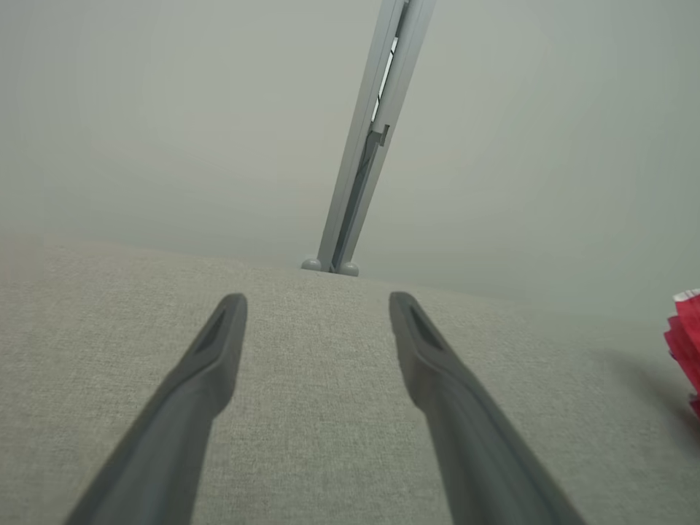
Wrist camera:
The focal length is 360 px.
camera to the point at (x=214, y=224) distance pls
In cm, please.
61.8 cm
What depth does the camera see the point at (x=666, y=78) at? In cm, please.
61.0 cm
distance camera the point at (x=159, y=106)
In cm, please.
52.0 cm
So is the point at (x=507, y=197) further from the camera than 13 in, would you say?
Yep
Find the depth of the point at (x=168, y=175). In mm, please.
567 mm
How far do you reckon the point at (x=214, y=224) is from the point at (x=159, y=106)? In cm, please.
20.0 cm
